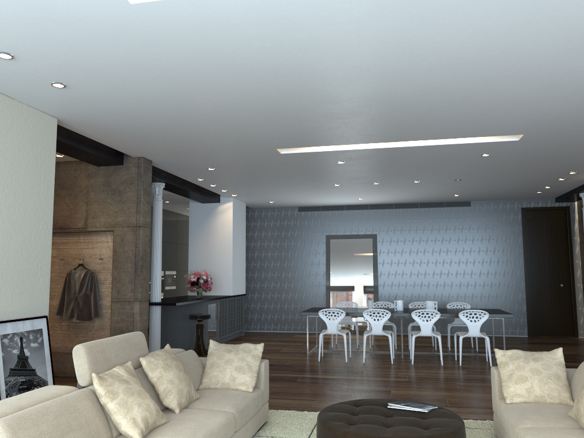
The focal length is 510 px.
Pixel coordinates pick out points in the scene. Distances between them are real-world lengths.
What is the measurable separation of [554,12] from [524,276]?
8.98 meters

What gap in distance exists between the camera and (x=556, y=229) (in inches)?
437

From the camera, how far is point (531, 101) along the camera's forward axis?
15.8 ft

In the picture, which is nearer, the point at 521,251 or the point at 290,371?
the point at 290,371

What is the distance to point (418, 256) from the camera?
11.6 meters

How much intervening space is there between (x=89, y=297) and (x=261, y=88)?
419 centimetres

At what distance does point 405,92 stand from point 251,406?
301 centimetres

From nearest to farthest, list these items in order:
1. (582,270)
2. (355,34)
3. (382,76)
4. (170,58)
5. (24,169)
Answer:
1. (355,34)
2. (170,58)
3. (382,76)
4. (24,169)
5. (582,270)

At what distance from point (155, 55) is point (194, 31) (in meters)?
0.53

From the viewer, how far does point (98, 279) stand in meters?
7.03

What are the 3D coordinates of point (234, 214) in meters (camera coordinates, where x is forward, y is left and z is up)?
(10.79, 1.23, 0.10)

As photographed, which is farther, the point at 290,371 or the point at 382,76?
the point at 290,371

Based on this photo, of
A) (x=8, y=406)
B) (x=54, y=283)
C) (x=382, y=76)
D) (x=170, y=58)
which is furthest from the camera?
(x=54, y=283)

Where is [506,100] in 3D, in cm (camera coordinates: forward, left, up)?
(476, -202, 112)

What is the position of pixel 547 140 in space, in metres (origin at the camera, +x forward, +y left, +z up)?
(6.21, -3.14, 0.97)

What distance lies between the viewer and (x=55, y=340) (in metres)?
7.08

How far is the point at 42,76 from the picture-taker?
4137 millimetres

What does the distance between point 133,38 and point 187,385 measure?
2.56 meters

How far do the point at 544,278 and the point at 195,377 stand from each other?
9.23 m

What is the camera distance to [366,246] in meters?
11.8

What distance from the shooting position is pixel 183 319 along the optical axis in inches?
365

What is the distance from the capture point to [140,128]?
18.4 feet

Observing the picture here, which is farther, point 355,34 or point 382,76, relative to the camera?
point 382,76
